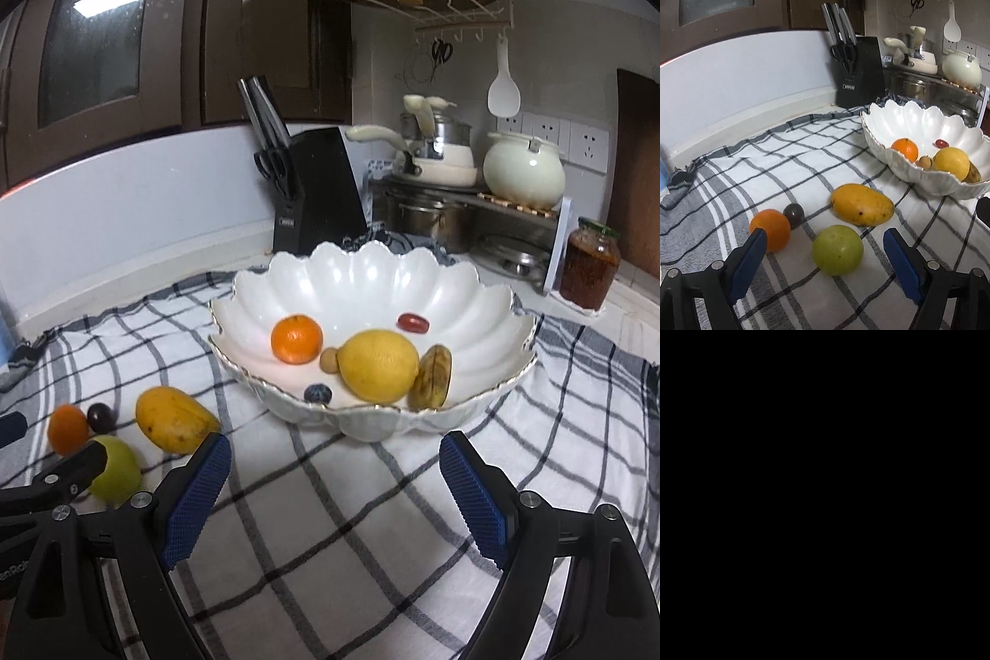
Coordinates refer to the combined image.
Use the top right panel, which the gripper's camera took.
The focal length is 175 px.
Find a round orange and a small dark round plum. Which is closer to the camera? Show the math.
Round orange: pixel (771, 229), depth ≈ 16.2 cm
Small dark round plum: pixel (794, 216), depth ≈ 19.1 cm
Depths: 16.2 < 19.1
Closer to the camera: round orange
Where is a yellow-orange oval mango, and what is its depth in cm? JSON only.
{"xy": [863, 205], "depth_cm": 18.3}
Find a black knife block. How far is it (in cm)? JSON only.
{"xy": [860, 72], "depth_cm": 39.8}
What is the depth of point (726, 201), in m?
0.24
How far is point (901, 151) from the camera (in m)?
0.25
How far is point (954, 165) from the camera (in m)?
0.20
